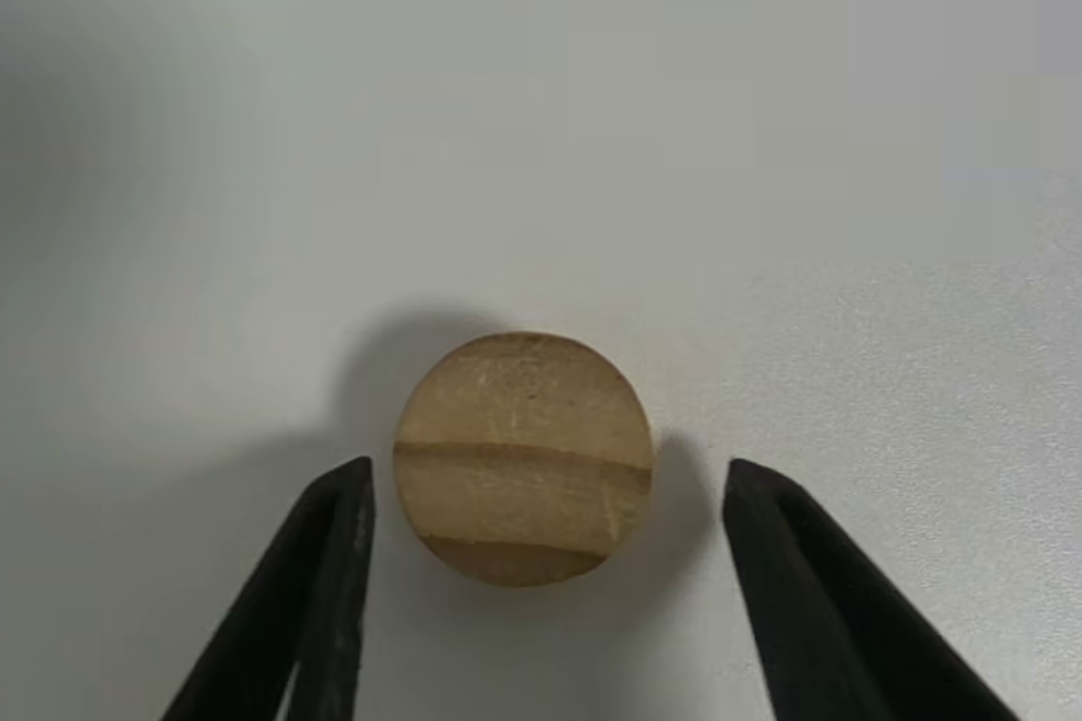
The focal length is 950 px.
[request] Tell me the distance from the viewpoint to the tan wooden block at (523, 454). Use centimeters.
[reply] Maybe 12.0 cm.
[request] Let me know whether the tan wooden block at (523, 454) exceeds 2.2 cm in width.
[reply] Yes
